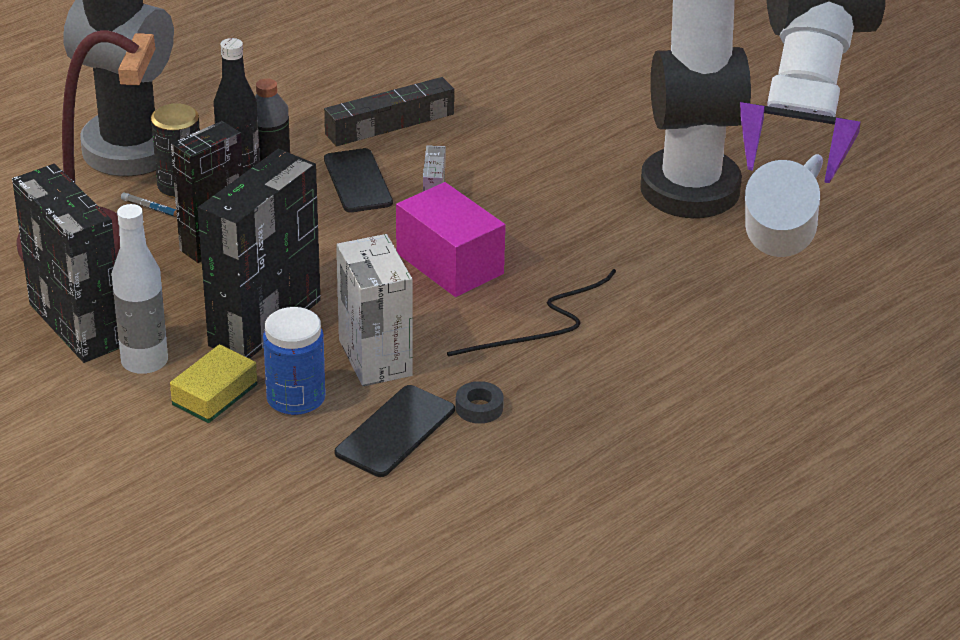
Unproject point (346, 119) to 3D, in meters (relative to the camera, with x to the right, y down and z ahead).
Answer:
(-0.195, -0.294, 3.102)

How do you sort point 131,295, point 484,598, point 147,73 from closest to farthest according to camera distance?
point 484,598, point 131,295, point 147,73

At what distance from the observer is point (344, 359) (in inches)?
107.44

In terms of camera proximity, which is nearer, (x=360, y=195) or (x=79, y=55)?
(x=79, y=55)

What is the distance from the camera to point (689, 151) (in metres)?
2.958

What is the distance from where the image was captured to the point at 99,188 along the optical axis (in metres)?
3.024

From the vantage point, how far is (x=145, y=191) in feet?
9.909

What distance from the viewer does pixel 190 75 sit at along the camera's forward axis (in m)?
3.271

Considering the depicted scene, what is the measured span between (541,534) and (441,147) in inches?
28.69

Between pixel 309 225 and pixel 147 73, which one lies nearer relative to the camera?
pixel 309 225

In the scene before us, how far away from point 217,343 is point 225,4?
2.962 ft

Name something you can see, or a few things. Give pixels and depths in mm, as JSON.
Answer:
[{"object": "phone", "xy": [358, 180], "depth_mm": 3038}, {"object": "pencil", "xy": [149, 204], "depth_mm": 2979}]

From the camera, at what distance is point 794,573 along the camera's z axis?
95.94 inches

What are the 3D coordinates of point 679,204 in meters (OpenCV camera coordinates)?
(0.281, -0.162, 2.979)

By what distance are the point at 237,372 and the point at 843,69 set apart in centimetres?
119.7

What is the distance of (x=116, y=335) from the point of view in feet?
8.927

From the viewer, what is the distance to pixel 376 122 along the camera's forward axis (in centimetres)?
313.2

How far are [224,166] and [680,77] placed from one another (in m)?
0.629
